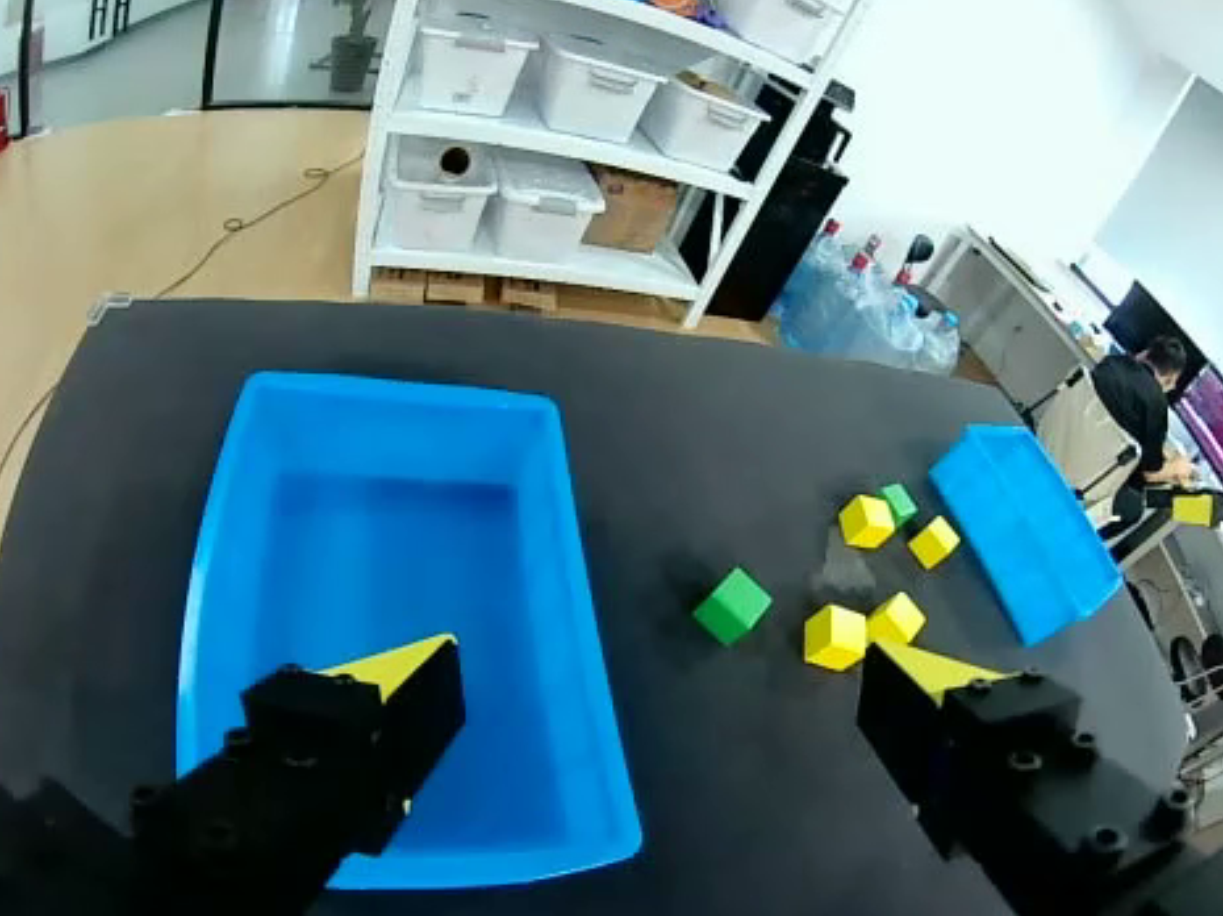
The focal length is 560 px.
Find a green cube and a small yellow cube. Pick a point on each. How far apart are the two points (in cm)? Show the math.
Green cube: pixel (735, 604), depth ≈ 30.5 cm
Small yellow cube: pixel (935, 543), depth ≈ 42.8 cm
Gap in the image plane ≈ 19.3 cm
Depth gap = 42.8 − 30.5 = 12.3 cm
Straight-line distance = √(gap in the image plane² + depth gap²) = √(19.3² + 12.3²) = 22.9 cm
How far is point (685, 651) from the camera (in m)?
0.30
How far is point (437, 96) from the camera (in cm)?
108.5
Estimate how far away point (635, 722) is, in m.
0.26
